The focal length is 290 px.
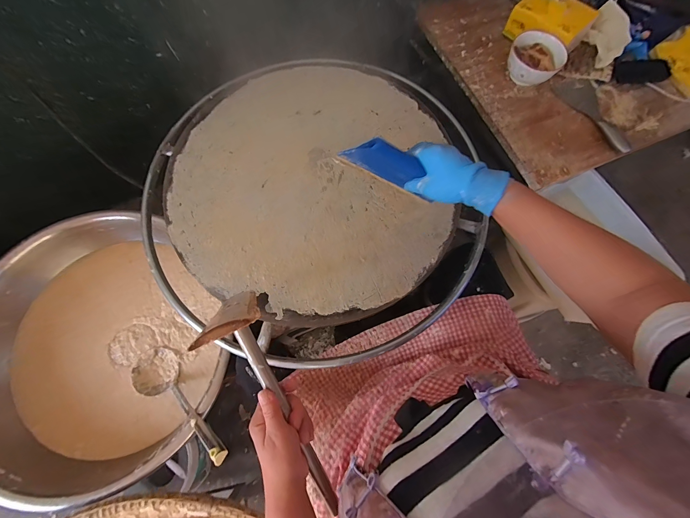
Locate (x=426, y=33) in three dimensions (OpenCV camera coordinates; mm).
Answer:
(212, -585, 764)

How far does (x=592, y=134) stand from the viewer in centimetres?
66.1

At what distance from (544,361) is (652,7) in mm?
1030

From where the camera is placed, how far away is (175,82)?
904 mm

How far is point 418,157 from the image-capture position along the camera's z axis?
0.409m

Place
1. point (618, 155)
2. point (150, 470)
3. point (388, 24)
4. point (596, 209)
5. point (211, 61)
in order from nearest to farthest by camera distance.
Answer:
point (150, 470) < point (618, 155) < point (596, 209) < point (211, 61) < point (388, 24)

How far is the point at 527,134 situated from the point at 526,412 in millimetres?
647

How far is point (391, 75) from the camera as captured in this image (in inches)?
28.45

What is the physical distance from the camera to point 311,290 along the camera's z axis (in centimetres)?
52.2

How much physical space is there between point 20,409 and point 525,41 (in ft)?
4.770

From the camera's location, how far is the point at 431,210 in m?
0.558

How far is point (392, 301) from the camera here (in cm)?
52.0

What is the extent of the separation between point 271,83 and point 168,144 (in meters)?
0.266

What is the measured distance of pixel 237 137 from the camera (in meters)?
0.618

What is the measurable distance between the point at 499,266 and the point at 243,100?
792 millimetres

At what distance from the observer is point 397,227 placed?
1.830ft

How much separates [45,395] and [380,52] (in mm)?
1407

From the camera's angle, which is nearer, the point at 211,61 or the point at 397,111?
the point at 397,111

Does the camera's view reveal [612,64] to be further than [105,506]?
Yes

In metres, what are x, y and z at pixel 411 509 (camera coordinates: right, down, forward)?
(0.055, 0.206, 0.242)

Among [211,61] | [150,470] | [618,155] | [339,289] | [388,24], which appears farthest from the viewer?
[388,24]

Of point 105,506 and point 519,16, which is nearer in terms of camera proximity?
point 105,506

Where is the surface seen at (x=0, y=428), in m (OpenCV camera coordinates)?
(-0.748, 0.368, 0.637)
